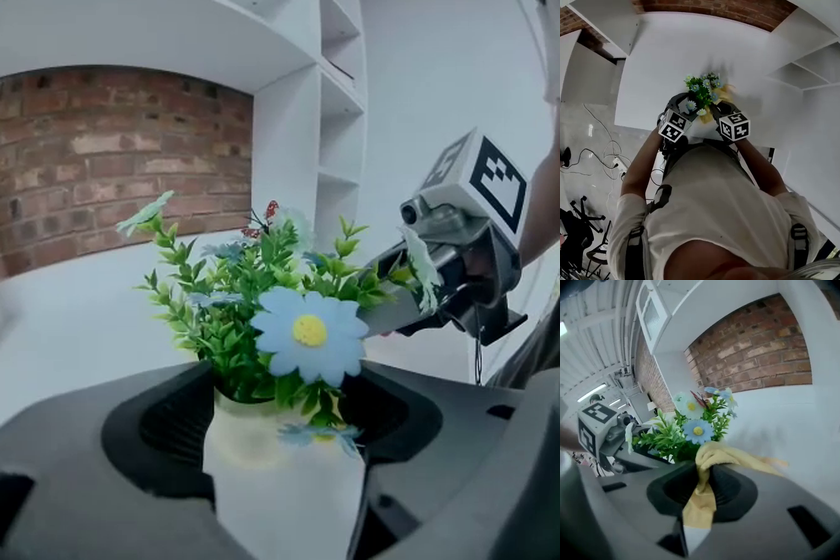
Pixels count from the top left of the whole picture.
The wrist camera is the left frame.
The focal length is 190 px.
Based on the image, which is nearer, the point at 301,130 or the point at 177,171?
the point at 301,130

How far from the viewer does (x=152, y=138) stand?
354 mm

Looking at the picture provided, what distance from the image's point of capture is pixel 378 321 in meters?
0.119

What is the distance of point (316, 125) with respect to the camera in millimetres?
340

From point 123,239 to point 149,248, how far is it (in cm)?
9.6

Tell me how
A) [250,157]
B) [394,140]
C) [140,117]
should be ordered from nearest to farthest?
[140,117]
[394,140]
[250,157]

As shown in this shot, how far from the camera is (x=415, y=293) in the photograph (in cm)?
10.3

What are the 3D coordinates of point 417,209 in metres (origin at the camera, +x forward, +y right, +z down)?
(0.132, 0.116, -0.058)

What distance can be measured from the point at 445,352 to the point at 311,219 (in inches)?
14.62

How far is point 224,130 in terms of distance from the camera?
0.478m

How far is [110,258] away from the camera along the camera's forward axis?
0.332 metres

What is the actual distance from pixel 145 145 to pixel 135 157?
1.58 inches

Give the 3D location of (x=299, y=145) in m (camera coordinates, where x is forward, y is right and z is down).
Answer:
(0.383, 0.047, -0.320)

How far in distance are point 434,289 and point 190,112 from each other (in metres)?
0.658

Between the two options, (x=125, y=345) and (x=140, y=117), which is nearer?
(x=125, y=345)

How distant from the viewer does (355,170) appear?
0.559 m

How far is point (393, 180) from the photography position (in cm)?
50.1
